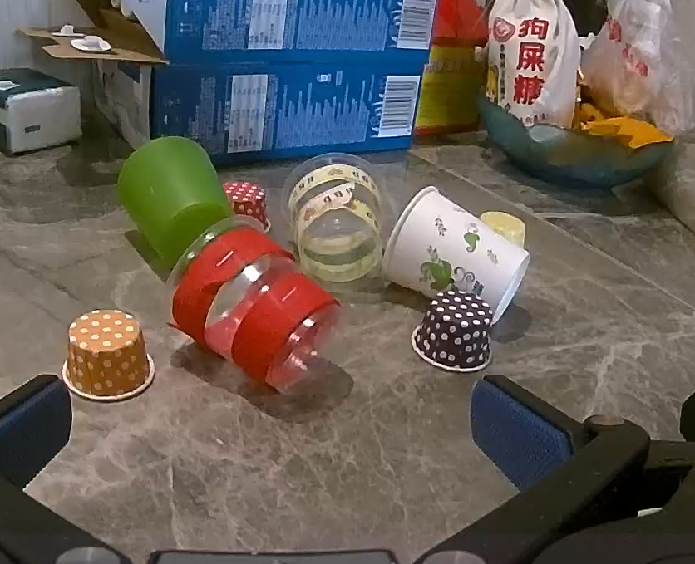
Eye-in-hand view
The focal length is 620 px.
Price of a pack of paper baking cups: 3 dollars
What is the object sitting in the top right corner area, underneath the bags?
A blue-green glass bowl

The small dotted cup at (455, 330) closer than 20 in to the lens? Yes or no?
Yes

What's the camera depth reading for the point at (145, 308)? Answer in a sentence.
The camera's distance to the point at (145, 308) comes out to 14.3 in.

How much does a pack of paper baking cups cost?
3 dollars

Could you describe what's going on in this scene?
Several cups, some tipped over, and small polka-dot baking cups are scattered on a grey marbled surface. Behind them are blue boxes, a white package and a bowl holding bags. The dark jaws of a gripper reach in from the bottom corners.

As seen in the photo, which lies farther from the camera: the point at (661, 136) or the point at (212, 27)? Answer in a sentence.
From the camera's viewpoint, the farther of the point at (661, 136) and the point at (212, 27) is the point at (661, 136).

